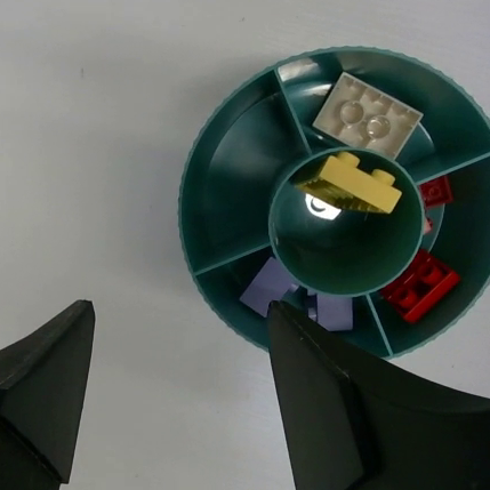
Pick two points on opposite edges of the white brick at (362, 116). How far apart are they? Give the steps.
True size ≈ 4.9 cm
Edge pixels: (327, 98), (407, 141)
Size in the image = √((407 - 327)² + (141 - 98)²) = 91 px
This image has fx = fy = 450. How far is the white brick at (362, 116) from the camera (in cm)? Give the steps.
Distance from the camera = focal length · true size / size in the image = 450 · 4.9 / 91 = 24.2 cm
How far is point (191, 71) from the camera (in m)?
0.296
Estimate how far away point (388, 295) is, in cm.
22.9
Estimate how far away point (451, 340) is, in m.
0.299
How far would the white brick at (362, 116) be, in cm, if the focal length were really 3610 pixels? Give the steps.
Distance from the camera = focal length · true size / size in the image = 3610 · 4.9 / 91 = 194.4 cm
